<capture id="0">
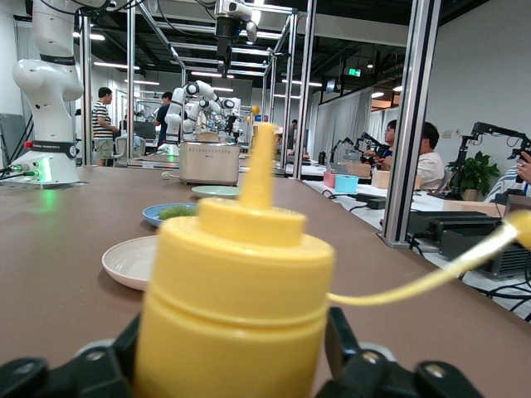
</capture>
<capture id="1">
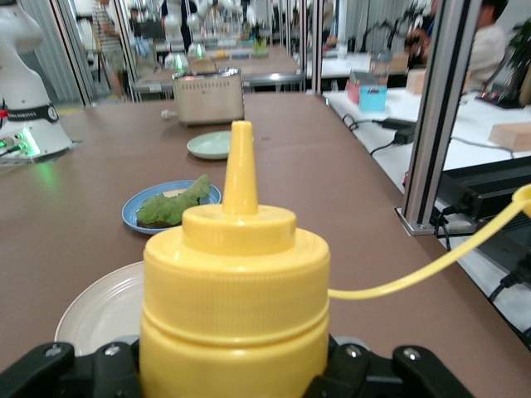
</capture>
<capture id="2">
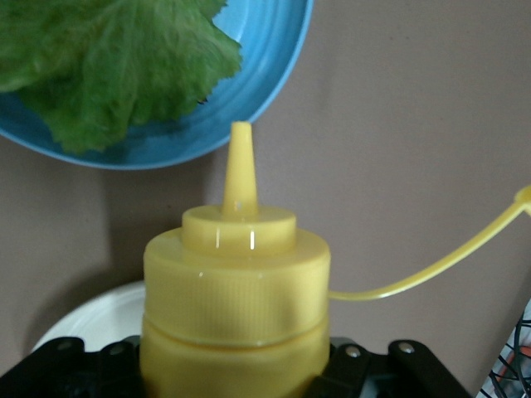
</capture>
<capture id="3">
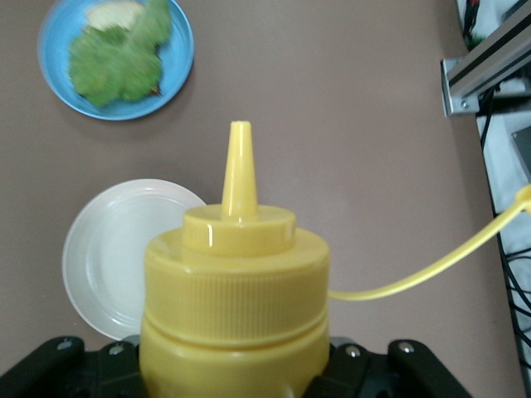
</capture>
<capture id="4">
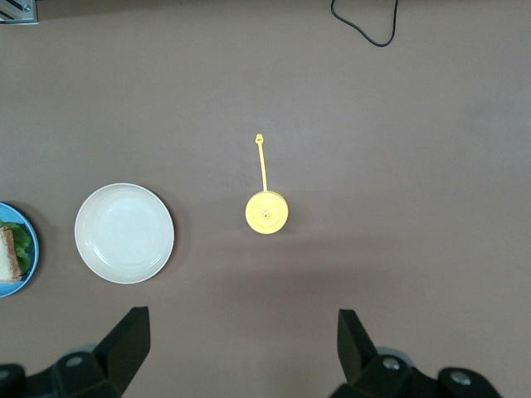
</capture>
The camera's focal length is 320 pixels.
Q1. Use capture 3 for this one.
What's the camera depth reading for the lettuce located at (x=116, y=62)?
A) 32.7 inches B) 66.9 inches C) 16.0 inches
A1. C

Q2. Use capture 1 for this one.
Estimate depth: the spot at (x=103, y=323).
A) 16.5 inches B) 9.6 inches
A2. A

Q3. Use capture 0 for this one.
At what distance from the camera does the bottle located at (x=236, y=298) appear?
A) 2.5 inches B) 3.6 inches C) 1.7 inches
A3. B

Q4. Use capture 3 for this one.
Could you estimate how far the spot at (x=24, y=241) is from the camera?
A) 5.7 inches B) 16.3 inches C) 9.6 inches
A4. B

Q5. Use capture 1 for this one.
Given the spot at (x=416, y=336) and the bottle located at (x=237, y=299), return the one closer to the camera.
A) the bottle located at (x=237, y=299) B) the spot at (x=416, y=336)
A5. A

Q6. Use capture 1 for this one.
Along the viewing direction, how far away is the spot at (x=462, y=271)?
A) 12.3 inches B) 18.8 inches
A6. B

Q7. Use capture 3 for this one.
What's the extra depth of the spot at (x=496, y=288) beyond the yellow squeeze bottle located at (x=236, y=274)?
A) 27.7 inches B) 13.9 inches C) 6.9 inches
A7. B

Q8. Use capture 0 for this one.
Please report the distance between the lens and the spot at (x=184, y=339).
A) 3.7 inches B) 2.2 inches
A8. A

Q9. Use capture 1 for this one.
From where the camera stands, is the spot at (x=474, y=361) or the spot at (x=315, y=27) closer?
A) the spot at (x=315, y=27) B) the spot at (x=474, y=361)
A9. B

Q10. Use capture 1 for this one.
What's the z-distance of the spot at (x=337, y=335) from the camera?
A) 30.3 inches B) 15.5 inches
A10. B

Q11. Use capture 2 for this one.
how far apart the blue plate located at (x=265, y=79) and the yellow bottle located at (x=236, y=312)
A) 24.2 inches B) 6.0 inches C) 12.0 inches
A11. B

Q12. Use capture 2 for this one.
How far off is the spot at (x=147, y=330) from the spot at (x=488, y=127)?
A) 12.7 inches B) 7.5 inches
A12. A

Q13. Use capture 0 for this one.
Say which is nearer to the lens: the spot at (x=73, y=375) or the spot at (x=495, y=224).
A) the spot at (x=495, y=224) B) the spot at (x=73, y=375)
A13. B

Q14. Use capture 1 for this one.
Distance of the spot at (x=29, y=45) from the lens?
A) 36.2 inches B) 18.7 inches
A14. A

